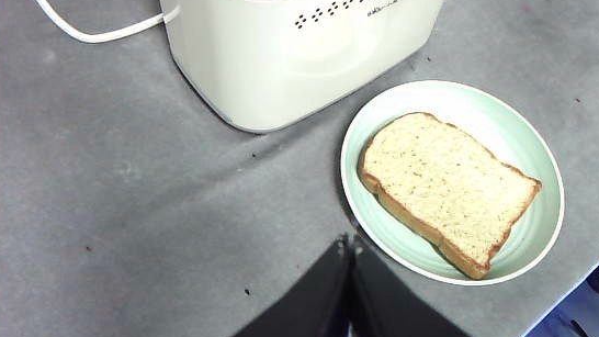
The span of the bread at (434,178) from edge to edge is 14.1 cm.
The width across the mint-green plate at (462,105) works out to 19.8 cm.
